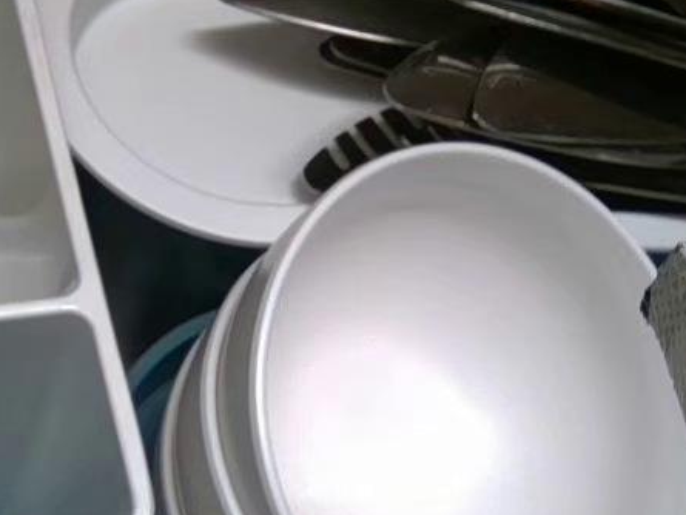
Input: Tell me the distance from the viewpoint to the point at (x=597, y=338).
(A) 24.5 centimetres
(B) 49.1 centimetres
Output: (A)
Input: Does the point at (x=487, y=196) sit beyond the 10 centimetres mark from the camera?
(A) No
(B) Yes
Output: (B)
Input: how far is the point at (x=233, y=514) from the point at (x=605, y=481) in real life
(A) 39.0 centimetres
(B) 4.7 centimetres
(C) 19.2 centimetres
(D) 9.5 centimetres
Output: (D)
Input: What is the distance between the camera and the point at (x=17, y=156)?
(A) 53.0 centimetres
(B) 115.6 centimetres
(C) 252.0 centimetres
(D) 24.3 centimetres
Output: (D)
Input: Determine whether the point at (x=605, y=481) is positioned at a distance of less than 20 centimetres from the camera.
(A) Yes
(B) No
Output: (B)
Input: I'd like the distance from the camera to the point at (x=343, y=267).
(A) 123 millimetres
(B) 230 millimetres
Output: (B)
